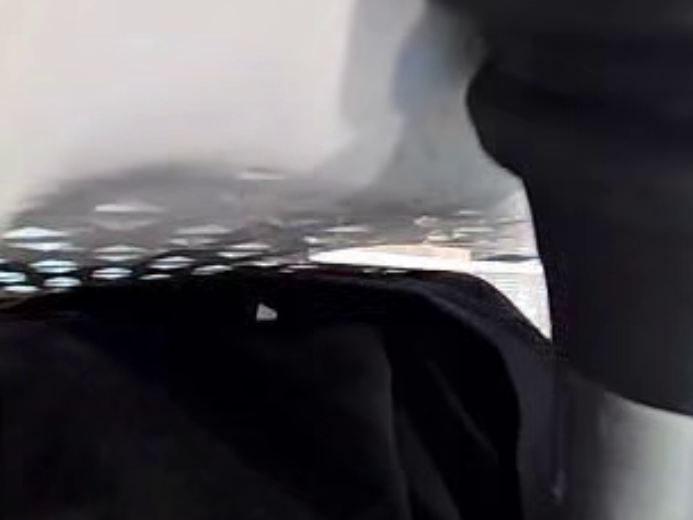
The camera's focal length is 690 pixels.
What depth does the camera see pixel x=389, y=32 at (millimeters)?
65

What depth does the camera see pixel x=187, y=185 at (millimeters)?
68

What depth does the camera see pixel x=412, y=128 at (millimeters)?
72

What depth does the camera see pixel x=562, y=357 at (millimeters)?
75

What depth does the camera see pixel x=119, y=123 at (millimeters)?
57

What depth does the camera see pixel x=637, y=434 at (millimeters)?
72

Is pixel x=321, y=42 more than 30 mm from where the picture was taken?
yes

